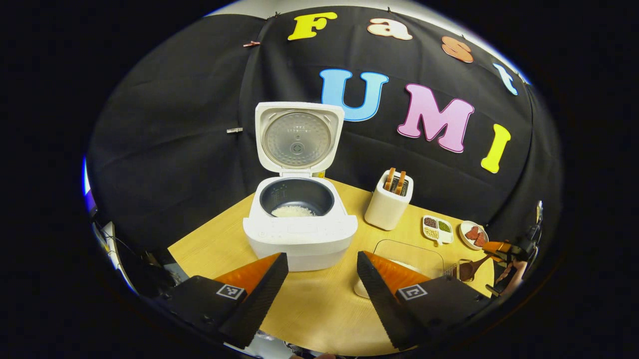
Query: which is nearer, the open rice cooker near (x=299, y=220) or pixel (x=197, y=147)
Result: open rice cooker near (x=299, y=220)
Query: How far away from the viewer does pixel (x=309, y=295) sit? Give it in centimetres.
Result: 29.1
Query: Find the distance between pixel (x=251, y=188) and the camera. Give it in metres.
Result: 1.046
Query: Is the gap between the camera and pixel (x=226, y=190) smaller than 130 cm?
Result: Yes.
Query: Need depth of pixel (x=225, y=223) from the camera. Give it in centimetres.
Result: 46.7
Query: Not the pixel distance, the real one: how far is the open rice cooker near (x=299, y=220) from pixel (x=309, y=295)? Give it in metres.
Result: 0.227
